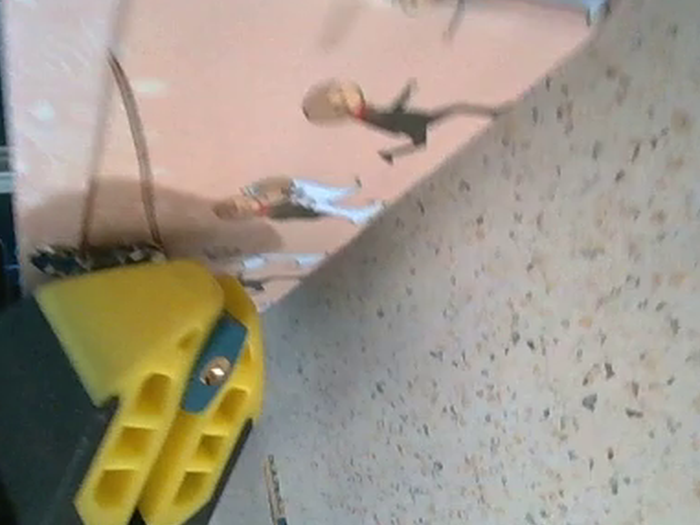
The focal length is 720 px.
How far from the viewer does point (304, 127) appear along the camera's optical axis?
5.22 inches

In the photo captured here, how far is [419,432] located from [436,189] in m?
0.076

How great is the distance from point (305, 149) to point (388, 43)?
1.37 inches

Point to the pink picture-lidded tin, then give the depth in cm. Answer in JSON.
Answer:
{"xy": [252, 37], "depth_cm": 10.6}

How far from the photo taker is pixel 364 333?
25.4 cm

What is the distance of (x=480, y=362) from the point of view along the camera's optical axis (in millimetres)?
196

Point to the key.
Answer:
(276, 509)

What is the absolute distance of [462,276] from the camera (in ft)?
0.653

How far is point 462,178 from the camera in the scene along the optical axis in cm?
19.6

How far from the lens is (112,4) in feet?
0.309

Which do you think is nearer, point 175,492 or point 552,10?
point 552,10

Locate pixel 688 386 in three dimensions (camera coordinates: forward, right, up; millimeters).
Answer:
(138, 63, -23)

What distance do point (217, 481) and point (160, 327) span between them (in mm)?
56

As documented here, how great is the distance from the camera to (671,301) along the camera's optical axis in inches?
5.53

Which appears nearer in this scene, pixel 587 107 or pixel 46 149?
pixel 46 149

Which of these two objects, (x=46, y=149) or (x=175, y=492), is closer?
(x=46, y=149)

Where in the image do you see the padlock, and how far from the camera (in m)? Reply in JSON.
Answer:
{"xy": [217, 360], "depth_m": 0.165}

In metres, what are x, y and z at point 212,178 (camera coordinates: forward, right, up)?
(0.149, -0.029, 0.017)

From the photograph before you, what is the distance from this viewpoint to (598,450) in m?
0.160

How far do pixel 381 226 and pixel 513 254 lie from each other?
65mm
